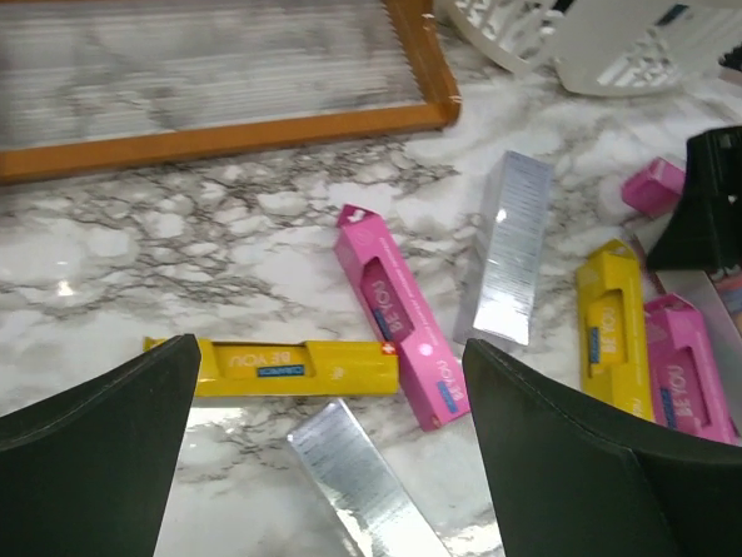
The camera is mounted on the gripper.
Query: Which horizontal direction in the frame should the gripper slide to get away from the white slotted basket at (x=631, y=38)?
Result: left
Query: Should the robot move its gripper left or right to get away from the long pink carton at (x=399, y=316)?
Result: left
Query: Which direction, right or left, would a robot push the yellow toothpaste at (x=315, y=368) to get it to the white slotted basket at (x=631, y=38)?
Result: right
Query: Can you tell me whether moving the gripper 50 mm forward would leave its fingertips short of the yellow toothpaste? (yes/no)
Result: yes
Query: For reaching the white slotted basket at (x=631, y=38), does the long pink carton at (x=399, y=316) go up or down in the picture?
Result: up
